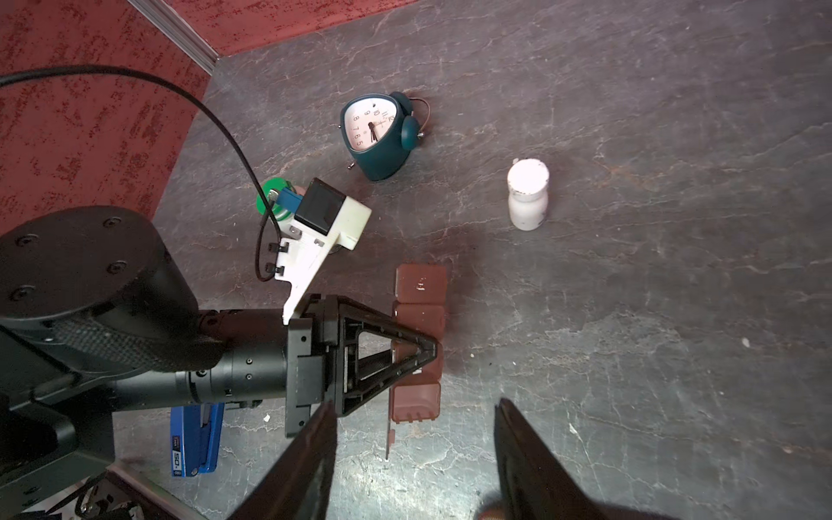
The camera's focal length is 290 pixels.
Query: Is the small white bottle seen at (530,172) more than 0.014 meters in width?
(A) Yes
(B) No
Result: (A) Yes
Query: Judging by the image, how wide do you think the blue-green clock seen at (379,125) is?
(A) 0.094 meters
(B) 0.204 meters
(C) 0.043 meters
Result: (A) 0.094 meters
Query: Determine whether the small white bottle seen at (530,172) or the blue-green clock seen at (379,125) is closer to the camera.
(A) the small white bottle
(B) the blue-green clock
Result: (A) the small white bottle
